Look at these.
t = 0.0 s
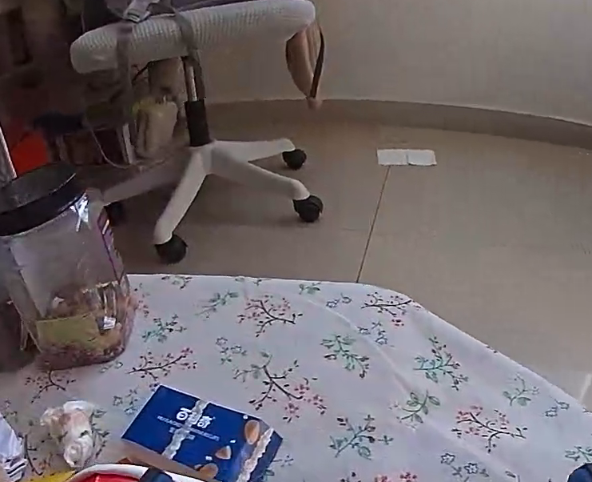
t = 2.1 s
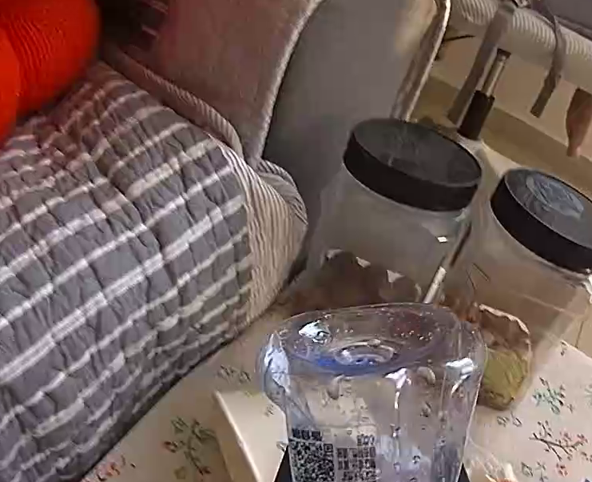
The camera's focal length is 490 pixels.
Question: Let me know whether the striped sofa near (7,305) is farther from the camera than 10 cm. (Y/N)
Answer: Y

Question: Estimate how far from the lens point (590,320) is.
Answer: 89.9 cm

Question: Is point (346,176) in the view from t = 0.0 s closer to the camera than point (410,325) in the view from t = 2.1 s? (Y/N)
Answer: N

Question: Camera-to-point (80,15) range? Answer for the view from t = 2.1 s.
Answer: 29.8 cm

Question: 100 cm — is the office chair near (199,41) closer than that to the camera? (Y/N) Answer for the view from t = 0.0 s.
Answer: Y

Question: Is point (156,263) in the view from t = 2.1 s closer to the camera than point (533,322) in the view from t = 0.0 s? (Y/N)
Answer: Y

